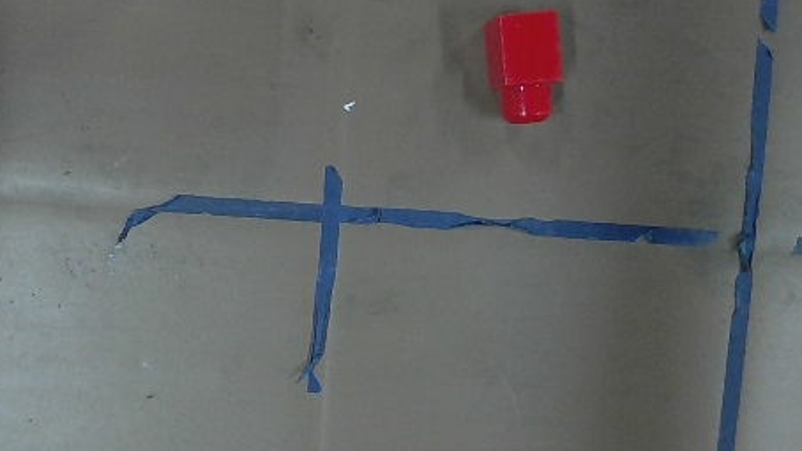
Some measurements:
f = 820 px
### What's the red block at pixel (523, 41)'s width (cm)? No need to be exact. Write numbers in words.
four centimetres

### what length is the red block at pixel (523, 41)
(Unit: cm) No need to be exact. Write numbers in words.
six centimetres

